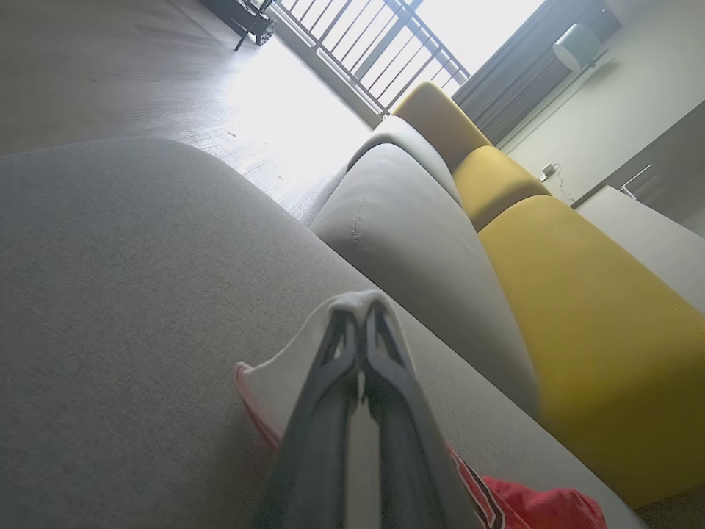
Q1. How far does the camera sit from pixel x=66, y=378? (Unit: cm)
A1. Its depth is about 15.8 centimeters.

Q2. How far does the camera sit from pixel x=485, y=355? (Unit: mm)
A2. Somewhere near 677 millimeters.

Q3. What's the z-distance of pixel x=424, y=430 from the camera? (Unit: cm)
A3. It's roughly 6.4 centimeters from the lens.

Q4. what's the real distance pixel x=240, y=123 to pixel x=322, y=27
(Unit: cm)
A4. About 259.5 centimeters, straight-line.

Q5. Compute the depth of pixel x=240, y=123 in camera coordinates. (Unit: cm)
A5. Looks like 147.7 centimeters.

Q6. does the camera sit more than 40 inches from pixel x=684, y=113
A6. yes

